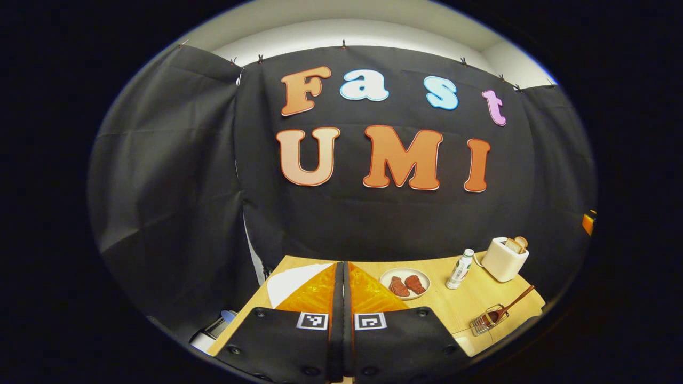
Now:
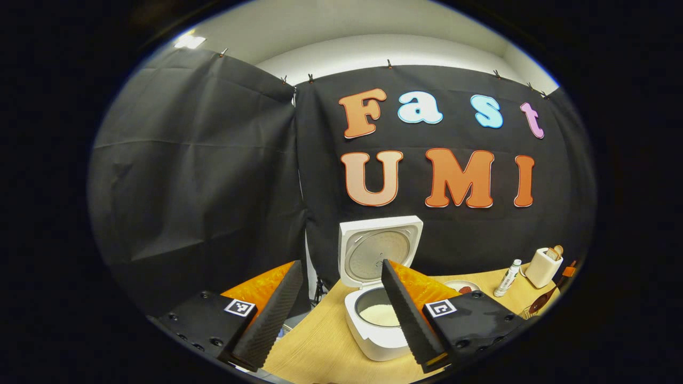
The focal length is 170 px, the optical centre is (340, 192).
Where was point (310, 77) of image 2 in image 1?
[260, 57]
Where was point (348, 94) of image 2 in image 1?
[292, 72]
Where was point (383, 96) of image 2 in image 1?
[327, 73]
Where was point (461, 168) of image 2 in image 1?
[404, 147]
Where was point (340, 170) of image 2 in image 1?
[276, 149]
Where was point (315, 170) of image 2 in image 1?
[250, 150]
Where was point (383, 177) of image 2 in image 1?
[318, 155]
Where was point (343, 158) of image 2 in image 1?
[279, 135]
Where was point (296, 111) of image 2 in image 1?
[238, 90]
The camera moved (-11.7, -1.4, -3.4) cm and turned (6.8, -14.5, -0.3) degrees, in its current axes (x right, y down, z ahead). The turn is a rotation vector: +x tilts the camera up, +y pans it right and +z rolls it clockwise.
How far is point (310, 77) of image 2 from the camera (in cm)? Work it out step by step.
Same point in image 1: (260, 57)
Lens distortion: too large to triangulate
Depth: about 89.6 cm
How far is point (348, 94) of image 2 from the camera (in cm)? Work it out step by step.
Same point in image 1: (292, 72)
Lens distortion: too large to triangulate
Depth: about 83.7 cm
